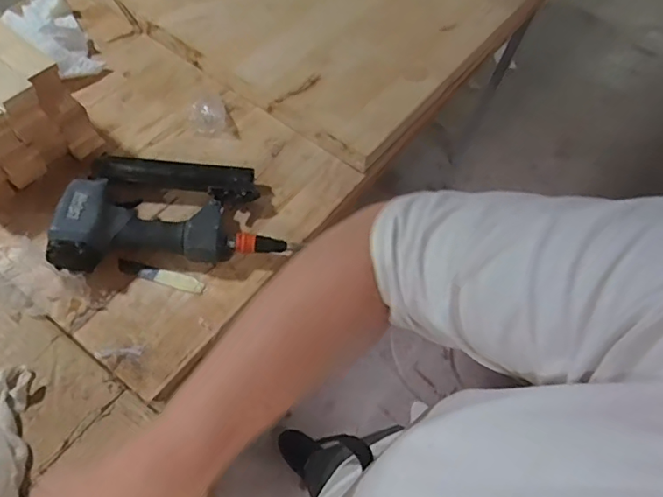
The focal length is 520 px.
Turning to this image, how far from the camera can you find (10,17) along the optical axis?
2.781ft

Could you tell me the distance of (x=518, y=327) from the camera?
0.244 metres

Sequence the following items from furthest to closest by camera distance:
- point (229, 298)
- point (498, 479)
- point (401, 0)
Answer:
point (401, 0)
point (229, 298)
point (498, 479)

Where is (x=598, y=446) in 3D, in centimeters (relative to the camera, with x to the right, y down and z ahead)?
(9.9, 7.4, 19.9)

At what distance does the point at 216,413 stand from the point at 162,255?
0.384 metres

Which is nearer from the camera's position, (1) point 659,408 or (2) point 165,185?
(1) point 659,408

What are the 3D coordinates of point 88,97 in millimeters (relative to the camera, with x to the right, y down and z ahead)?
(-361, -224, 760)

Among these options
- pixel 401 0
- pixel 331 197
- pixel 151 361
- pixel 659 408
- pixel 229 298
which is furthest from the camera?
pixel 401 0

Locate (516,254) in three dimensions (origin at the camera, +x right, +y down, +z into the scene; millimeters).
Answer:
(86, 3, 249)

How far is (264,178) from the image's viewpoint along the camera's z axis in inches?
28.89

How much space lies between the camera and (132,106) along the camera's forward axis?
2.556 ft

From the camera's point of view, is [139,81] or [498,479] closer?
[498,479]

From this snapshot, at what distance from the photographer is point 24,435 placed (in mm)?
524

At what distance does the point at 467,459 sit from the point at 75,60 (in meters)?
0.806

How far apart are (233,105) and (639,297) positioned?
70.3cm

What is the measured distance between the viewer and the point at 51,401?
546 mm

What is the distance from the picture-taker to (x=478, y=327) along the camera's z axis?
26.9cm

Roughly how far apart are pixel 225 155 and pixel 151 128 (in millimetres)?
126

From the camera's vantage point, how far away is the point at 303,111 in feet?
2.517

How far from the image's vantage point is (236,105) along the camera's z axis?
31.74 inches

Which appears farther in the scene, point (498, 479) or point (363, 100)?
point (363, 100)

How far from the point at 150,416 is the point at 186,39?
0.570 metres

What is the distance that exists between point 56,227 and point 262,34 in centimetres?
47.0
